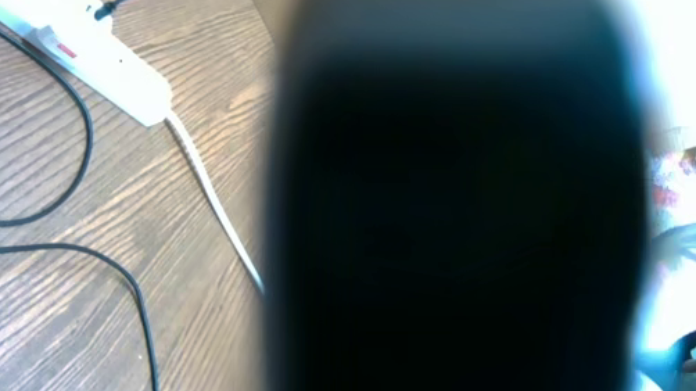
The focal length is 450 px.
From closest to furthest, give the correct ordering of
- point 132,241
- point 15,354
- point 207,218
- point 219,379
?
point 15,354, point 132,241, point 219,379, point 207,218

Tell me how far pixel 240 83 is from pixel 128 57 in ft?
0.834

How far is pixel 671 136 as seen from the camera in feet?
2.770

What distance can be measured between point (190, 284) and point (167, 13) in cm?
37.7

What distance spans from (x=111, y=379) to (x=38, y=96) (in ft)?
0.903

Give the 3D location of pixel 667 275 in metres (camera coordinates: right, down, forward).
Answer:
(0.737, 0.184, 1.002)

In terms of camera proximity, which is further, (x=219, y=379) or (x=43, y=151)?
(x=219, y=379)

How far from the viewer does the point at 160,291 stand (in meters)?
0.496

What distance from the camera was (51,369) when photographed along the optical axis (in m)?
0.380

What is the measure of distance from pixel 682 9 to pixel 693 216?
436mm

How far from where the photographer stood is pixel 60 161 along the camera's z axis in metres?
0.438

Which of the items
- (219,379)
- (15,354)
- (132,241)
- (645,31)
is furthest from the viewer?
(645,31)

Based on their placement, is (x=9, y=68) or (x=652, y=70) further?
(x=652, y=70)

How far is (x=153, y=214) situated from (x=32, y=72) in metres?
0.179

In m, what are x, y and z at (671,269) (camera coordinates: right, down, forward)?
(0.740, 0.170, 0.993)

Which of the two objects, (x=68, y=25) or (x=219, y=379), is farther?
(x=219, y=379)

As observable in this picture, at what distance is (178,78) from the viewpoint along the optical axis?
0.616 meters

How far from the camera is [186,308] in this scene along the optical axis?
0.520m

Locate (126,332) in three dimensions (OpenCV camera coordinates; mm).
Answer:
(-218, 135, 449)

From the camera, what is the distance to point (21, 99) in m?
0.422

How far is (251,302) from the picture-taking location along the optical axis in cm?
62.1

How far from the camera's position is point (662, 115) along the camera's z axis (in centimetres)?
82.9

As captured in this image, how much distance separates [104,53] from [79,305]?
249mm
